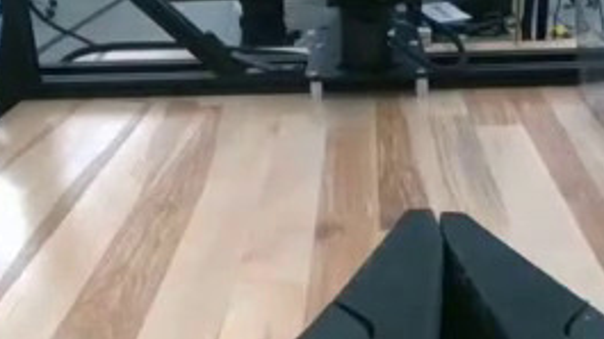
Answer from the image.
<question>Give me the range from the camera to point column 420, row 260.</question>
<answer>About 8.6 centimeters.</answer>
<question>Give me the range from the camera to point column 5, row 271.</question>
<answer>About 47.7 centimeters.</answer>
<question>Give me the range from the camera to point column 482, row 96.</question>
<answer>About 72.1 centimeters.</answer>
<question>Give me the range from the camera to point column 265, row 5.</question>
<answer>About 117.1 centimeters.</answer>
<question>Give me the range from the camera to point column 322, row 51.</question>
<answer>About 78.6 centimeters.</answer>
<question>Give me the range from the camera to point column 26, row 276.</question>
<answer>About 47.2 centimeters.</answer>
